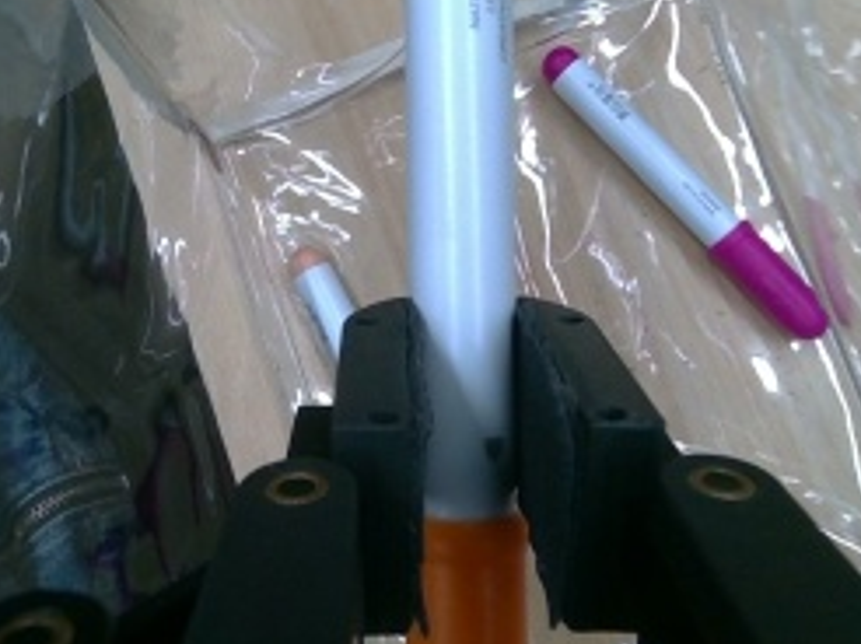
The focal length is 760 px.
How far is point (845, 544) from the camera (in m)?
0.260
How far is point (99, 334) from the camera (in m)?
0.329
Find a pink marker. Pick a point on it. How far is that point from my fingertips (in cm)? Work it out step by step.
Where the fingertips would meet: pixel (458, 352), depth ~ 11.2 cm
Pink marker: pixel (680, 190), depth ~ 26.3 cm
Ahead = object depth - fingertip depth = 26.3 - 11.2 = 15.1 cm
Right of the fingertips ~ 8.9 cm
Down from the fingertips ~ -4.7 cm
Total distance = sqrt(ahead**2 + right**2 + down**2) = sqrt(15.1**2 + 8.9**2 + (-4.7)**2) = 18.1 cm
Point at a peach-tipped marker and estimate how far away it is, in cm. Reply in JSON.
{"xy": [316, 295], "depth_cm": 27.4}
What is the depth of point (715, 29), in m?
0.283
